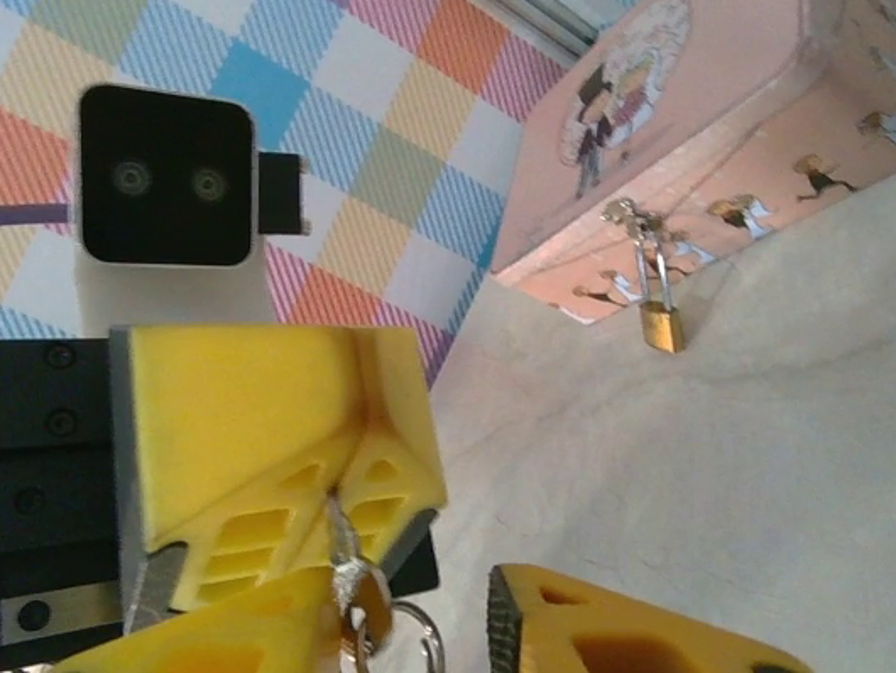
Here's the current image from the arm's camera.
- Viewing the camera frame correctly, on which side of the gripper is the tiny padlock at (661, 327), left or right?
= right
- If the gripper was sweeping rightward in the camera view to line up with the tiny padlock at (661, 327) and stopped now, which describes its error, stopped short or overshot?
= stopped short
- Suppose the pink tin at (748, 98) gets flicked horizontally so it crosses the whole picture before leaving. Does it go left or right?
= left
